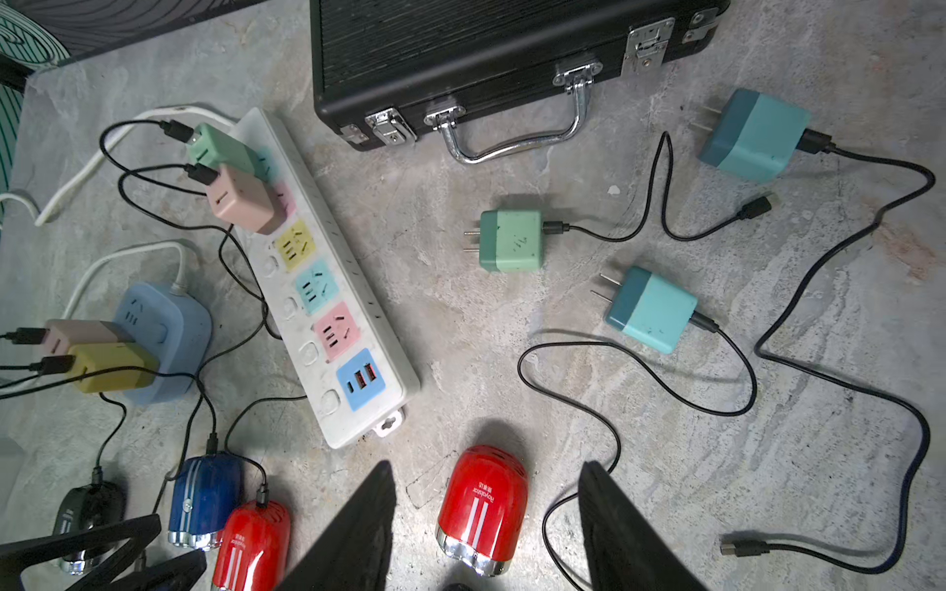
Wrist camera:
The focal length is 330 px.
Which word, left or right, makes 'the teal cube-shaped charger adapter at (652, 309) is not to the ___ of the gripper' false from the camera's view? right
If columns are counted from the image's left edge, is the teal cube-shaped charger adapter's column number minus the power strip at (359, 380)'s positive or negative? positive
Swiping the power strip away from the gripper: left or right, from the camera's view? left
